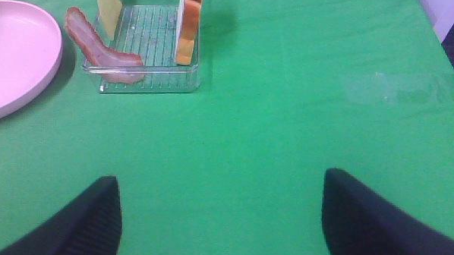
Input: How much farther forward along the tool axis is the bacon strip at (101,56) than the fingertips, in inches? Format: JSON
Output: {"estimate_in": 13.3}
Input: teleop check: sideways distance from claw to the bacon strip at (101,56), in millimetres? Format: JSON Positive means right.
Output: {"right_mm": -129}
